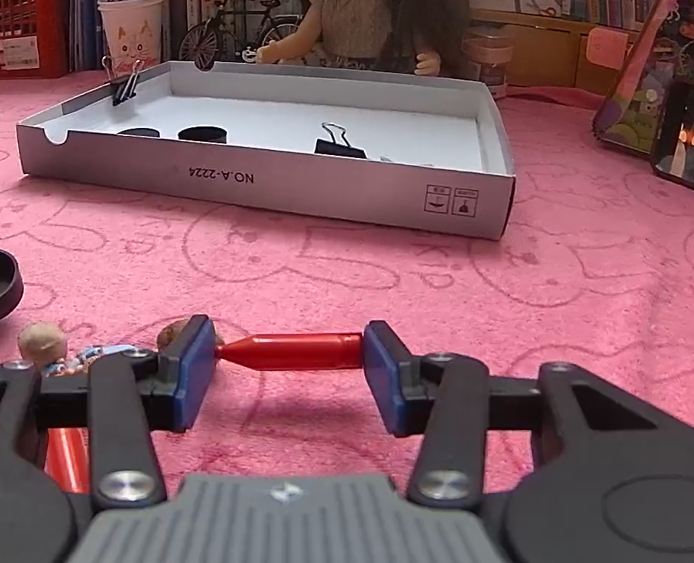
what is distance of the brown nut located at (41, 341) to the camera Around 161 mm.
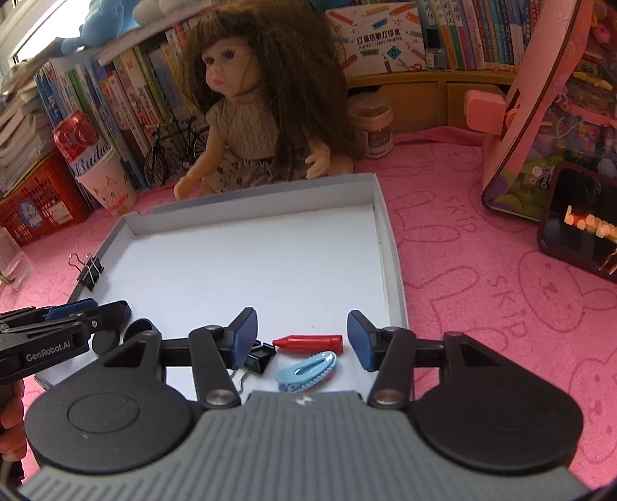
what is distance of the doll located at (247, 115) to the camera Around 282 mm.
